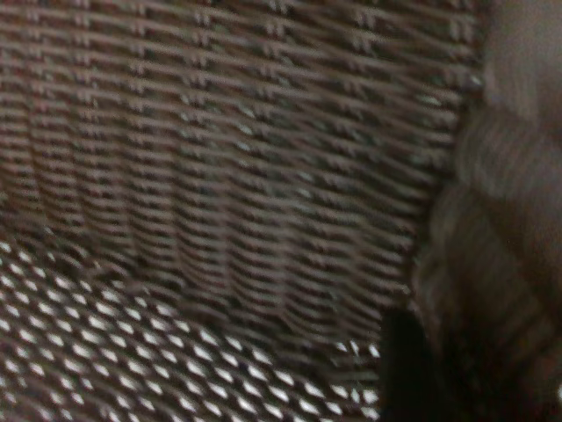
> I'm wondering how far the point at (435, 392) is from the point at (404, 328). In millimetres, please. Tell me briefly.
Straight-line distance, the point at (404, 328) to the point at (435, 392): 23mm.
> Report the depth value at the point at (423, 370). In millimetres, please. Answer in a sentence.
Seen from the camera, the point at (423, 370) lies at a depth of 97mm.
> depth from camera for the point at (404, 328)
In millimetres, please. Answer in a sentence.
In this image, the depth of the point at (404, 328) is roughly 113mm.
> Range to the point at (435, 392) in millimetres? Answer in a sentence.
Measured from the camera, the point at (435, 392) is 90mm away.
